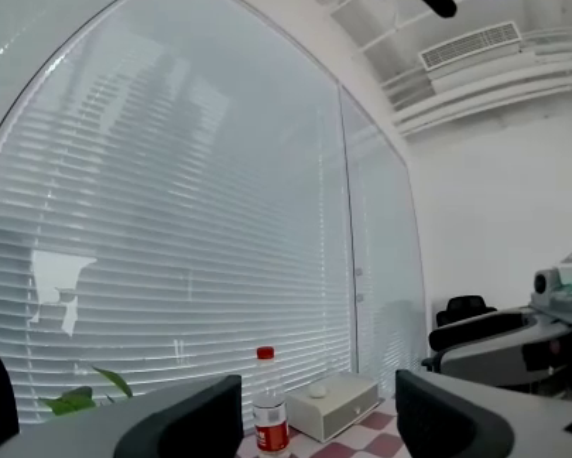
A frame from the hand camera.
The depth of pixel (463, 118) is 1.63 m.
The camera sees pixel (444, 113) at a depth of 1.48 m.
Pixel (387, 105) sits 1.77 m from the camera.
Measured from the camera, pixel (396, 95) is 1.86 m away.
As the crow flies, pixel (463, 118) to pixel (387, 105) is 0.80 m.
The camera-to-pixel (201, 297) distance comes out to 0.43 m.
